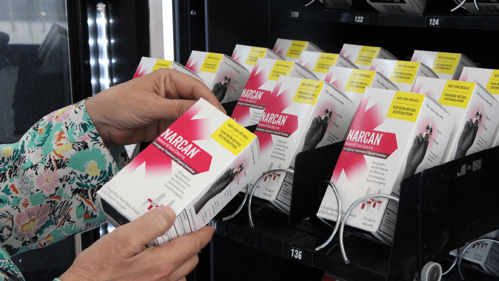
How far apart, point to point, are the white and pink box at (185,172) and the surface at (382,206)? [inches] Format: JSON
Answer:
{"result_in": 5.8}
Check if the white and pink box at (185,172) is closer to camera than the surface at (240,73). Format: JSON
Answer:
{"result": true}
From the camera's point of view, is the surface at (470,22) more than 10 inches away? Format: JSON
Answer:
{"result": true}
the surface at (69,178) or the surface at (382,206) nearer to camera
Format: JSON
Answer:
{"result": "surface at (382,206)"}
If you measured straight from the surface at (240,73) to the surface at (470,22) with a ruler, what would you get? [inches] Format: JSON
Answer:
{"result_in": 9.0}
